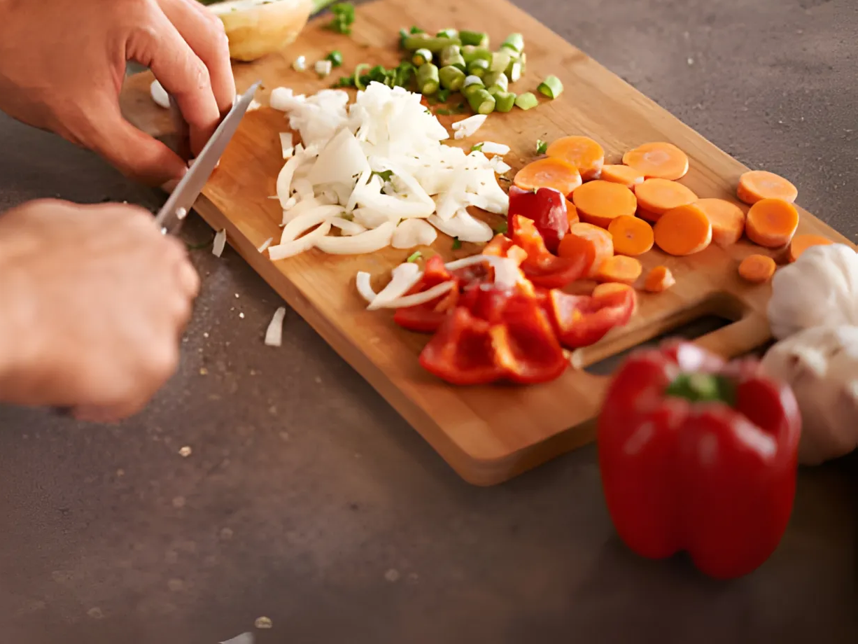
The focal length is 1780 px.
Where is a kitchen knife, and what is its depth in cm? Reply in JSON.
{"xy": [203, 166], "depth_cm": 87.6}
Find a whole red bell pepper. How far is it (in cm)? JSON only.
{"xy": [699, 458], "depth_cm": 70.2}
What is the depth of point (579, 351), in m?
0.820
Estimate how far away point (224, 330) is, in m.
0.855
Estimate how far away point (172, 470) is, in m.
0.789
